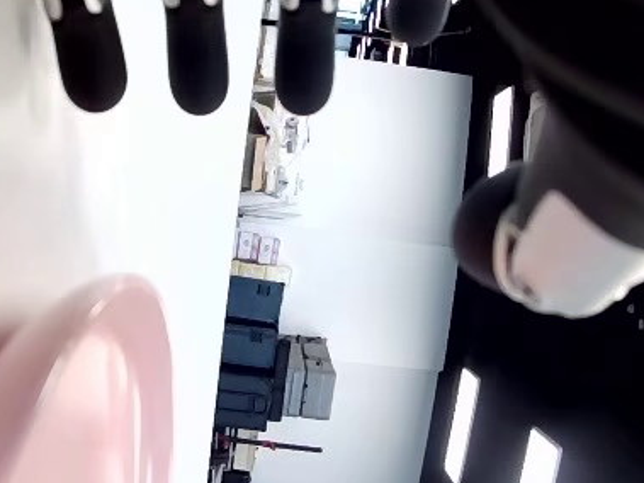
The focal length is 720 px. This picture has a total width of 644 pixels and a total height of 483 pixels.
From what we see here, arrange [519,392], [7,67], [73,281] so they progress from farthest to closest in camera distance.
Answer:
[519,392]
[73,281]
[7,67]

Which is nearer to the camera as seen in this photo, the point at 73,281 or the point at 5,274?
the point at 5,274

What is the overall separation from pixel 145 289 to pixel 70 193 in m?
0.041

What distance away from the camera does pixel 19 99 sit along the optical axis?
125 millimetres

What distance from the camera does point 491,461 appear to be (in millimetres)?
3958

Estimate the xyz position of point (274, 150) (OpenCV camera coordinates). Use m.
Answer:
(-0.303, -0.585, 4.575)

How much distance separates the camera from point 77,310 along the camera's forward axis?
110mm

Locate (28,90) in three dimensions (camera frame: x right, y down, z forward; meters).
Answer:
(-0.057, -0.030, 0.129)

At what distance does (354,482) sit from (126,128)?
489.4 centimetres

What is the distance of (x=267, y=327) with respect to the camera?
431.0 centimetres

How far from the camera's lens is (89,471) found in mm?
180

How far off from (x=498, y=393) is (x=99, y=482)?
4162mm

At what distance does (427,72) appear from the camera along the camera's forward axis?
455.2 centimetres

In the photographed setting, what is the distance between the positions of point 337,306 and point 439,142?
1274 millimetres

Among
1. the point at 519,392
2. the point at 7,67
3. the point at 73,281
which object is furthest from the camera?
the point at 519,392

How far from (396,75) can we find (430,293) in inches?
56.91

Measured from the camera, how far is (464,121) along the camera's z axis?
15.010 feet

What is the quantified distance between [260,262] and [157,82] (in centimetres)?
449.3

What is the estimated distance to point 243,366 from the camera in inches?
168.54

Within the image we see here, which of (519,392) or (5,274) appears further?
(519,392)

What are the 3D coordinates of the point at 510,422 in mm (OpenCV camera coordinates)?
(1094, 1033, 3889)

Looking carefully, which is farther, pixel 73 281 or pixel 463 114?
pixel 463 114

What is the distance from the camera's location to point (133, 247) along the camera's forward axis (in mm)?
243
